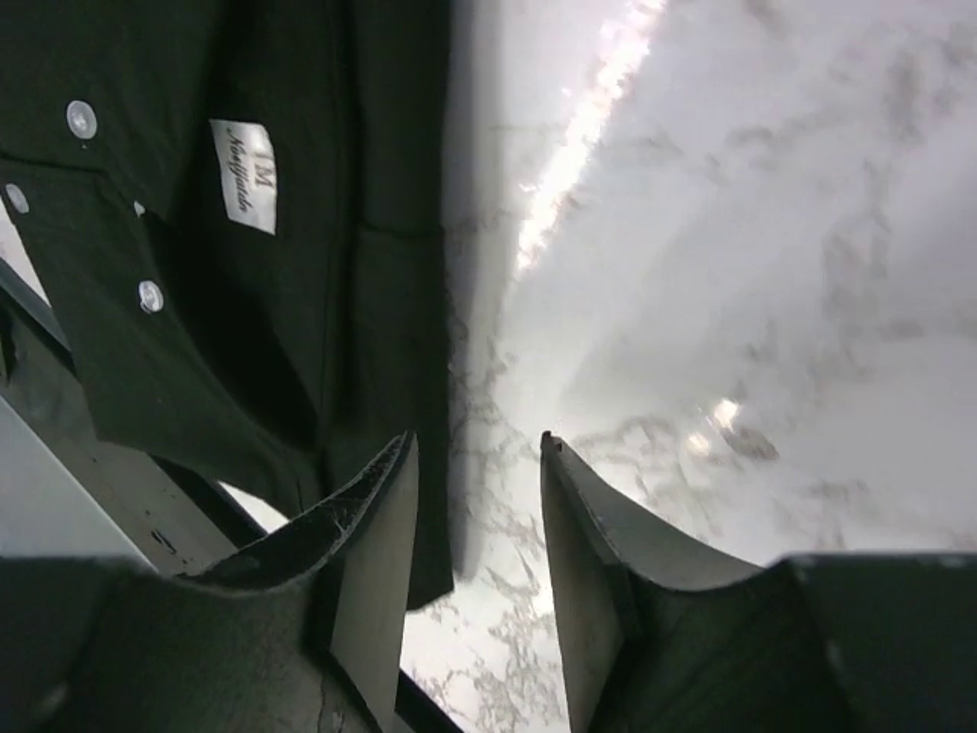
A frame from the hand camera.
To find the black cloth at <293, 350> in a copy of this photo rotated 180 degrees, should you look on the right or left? Right
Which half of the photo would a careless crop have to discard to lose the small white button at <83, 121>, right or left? Left
